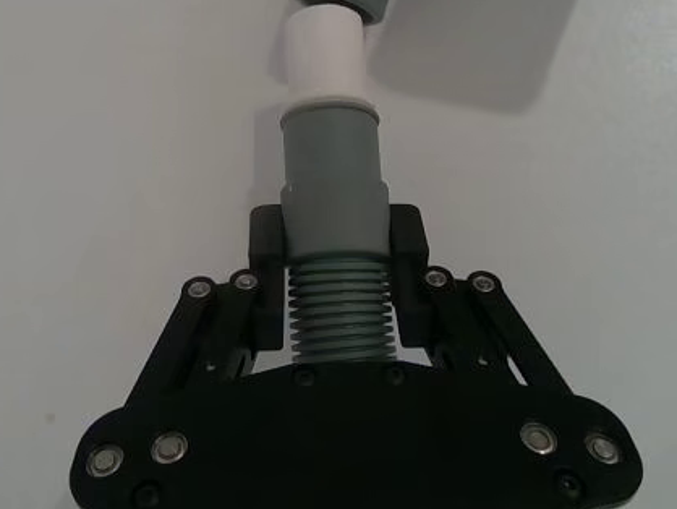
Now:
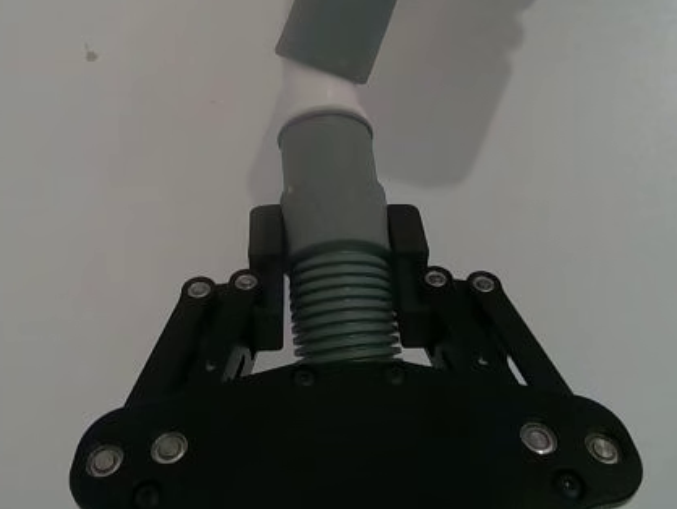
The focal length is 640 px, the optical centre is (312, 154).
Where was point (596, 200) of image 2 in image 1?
[616, 149]
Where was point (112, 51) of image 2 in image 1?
out of view
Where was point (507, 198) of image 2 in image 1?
[517, 144]
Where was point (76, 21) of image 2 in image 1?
out of view
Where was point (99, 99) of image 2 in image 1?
[56, 20]
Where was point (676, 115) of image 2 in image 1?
out of view
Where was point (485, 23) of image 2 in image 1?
out of view
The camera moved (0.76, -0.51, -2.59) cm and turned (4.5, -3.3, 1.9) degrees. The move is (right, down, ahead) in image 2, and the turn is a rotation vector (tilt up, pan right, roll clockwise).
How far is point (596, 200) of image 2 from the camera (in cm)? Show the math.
Match in image 1: (616, 149)
Lens distortion: small
Without the rotation = (616, 149) rotated by (-4.5, 3.3, -1.9) degrees = (664, 189)
Parallax in x = 664 − 596 = 68 px
Pixels from centre = 664 − 312 = 352 px
Depth = (focal length × move right − pixels from centre × move ahead) / parallax = (640 × 0.76 − 352 × (-2.59)) / 68 = (486.4 − (-911.68)) / 68 = 1398.08 / 68 = 20.6 cm
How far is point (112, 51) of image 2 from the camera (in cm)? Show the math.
Match in image 1: out of view, so can't triangulate
Depth ≈ 28.1 cm
